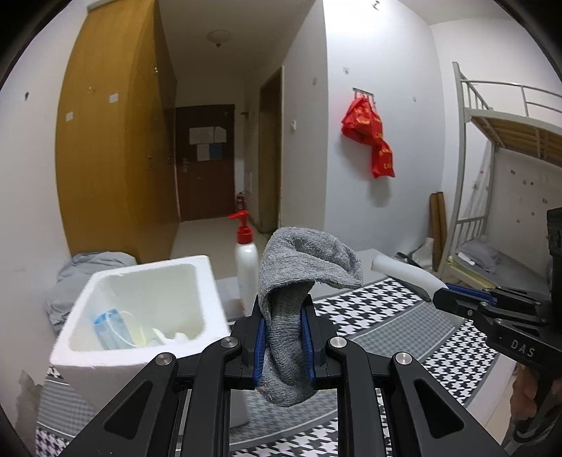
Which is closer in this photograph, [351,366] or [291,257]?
[351,366]

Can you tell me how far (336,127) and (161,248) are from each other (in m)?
1.858

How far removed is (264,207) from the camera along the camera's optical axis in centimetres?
293.0

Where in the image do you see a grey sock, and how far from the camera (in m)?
(299, 281), 0.106 m

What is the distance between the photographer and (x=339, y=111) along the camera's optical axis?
1218 millimetres

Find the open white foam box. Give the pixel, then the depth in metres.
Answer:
(141, 355), 0.119 metres

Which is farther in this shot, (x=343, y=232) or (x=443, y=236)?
(x=443, y=236)

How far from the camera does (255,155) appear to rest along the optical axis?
2.837 metres

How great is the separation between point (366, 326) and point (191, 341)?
13.15 inches

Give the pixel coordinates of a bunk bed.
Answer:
(461, 158)

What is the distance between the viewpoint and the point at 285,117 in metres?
1.801

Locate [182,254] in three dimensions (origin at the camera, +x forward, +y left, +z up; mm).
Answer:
(2377, 1190, -120)

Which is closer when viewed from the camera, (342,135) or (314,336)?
(314,336)

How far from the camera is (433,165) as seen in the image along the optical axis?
1.737 m

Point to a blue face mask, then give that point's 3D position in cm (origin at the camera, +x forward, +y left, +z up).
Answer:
[109, 327], at (17.1, 19.4, -9.3)

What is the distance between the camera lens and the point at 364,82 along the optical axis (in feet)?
3.882

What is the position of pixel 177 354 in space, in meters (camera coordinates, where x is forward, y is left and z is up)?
(0.127, 0.075, -0.079)

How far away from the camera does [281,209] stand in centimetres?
221.8

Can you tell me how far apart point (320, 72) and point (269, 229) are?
2188mm

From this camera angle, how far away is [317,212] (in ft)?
5.129

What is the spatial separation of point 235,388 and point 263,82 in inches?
119.37
